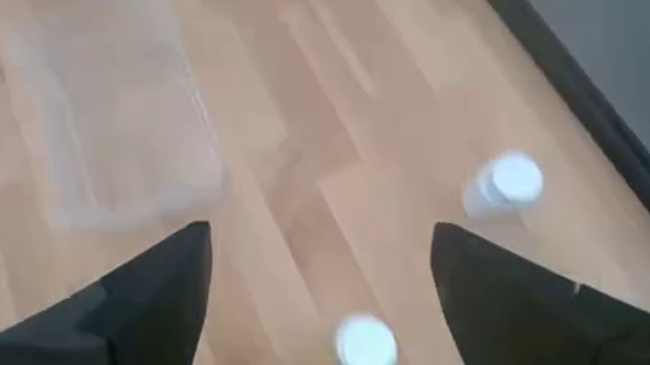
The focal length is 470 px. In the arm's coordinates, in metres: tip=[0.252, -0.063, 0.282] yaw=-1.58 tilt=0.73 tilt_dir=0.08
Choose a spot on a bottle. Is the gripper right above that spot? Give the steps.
Bottle: at (365, 348)
Going straight down, the gripper lands at: (318, 315)
Offset right in the picture ≈ 0.037 m
Offset up in the picture ≈ -0.026 m
Picture right, in the arm's axes = (cos(yaw), sin(yaw)) = (cos(-1.58), sin(-1.58)) = (-0.009, -1.000)
Picture up, in the arm's axes = (-sin(yaw), cos(yaw)) = (1.000, -0.009)
Move = offset right * picture right + offset up * picture up = 0.037 * (-0.009, -1.000) + (-0.026) * (1.000, -0.009) = (-0.026, -0.037) m
Goal = tip + move = (0.252, -0.063) + (-0.026, -0.037) = (0.226, -0.100) m
Length of the move = sqrt((-0.026)^2 + (-0.037)^2) = 0.045 m
Lined up (within 0.02 m)? 0.045 >= 0.02, so no
